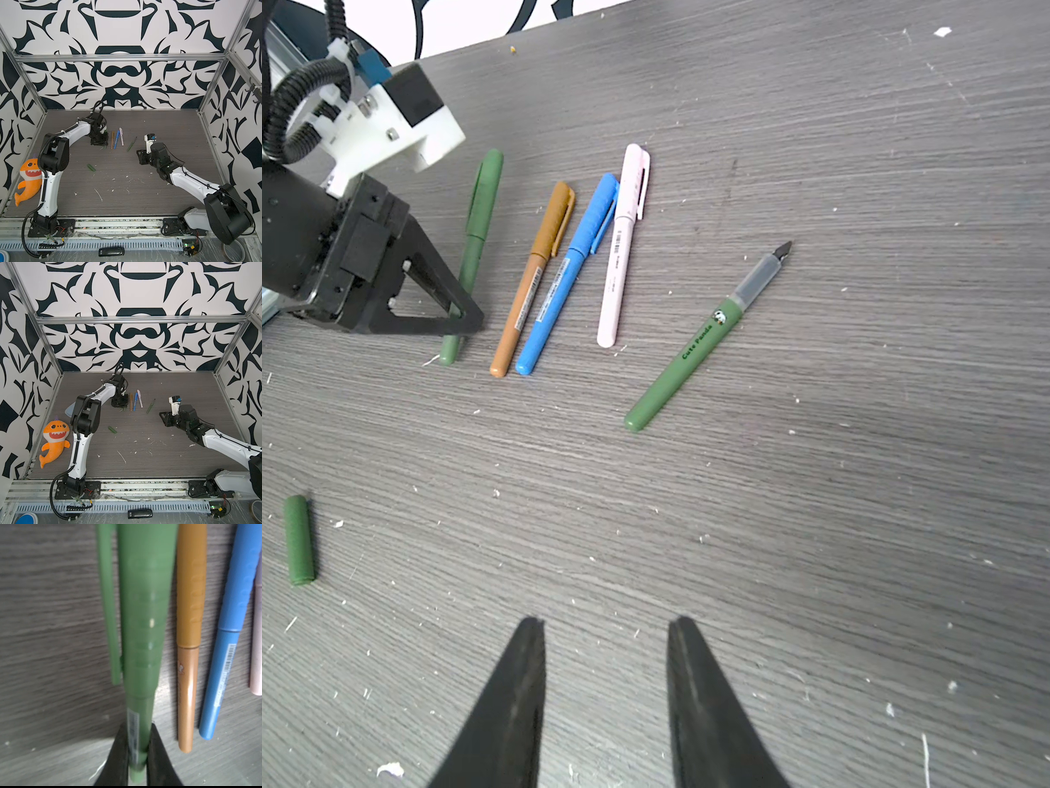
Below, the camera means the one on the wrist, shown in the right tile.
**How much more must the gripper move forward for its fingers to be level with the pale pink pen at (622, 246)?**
Around 0.230m to go.

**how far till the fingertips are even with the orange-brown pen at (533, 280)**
Still 0.244m.

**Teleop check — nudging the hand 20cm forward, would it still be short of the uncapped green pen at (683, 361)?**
no

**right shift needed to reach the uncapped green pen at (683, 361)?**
yes

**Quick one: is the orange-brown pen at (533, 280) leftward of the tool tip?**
yes

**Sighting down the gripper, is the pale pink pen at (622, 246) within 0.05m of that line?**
yes

